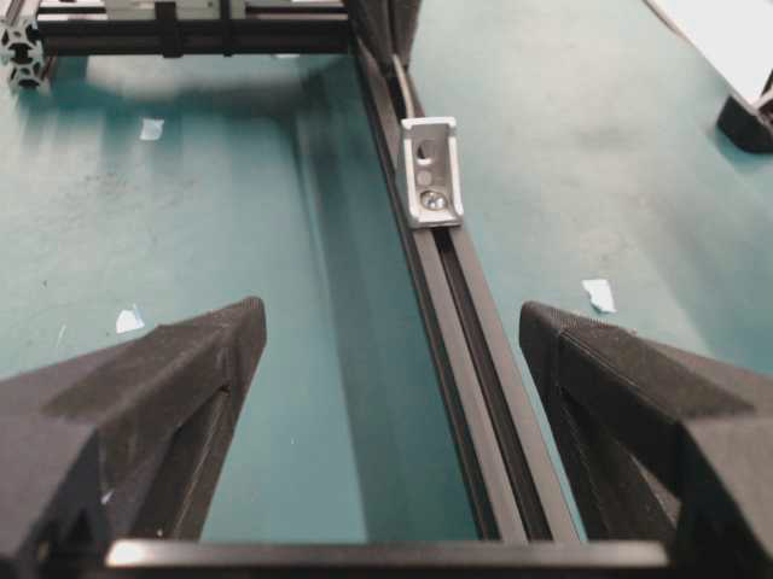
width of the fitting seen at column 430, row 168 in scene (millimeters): 20
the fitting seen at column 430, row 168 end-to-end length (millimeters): 36
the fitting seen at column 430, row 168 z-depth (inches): 10
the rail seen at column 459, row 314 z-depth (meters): 0.23
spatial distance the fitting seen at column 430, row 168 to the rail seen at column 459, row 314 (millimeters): 58
